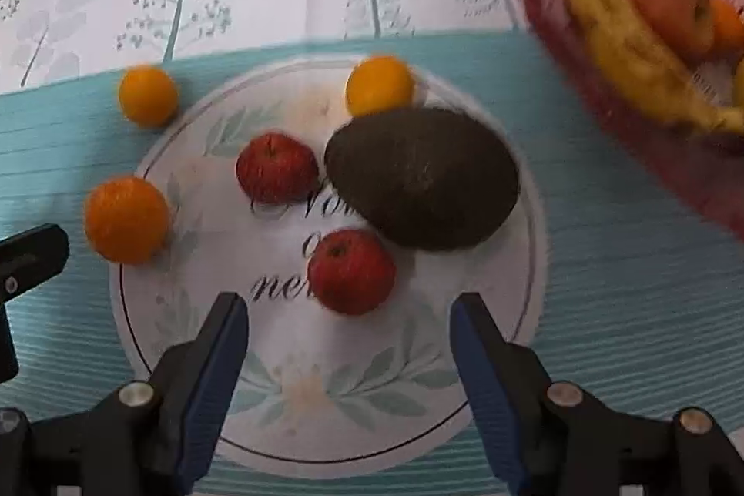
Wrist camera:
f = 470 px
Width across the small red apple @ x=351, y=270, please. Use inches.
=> approximately 1.3 in
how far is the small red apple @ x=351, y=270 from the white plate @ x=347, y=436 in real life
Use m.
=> approximately 0.068 m
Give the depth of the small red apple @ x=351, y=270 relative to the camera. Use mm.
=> approximately 167 mm
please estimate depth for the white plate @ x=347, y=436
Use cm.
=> approximately 16.6 cm
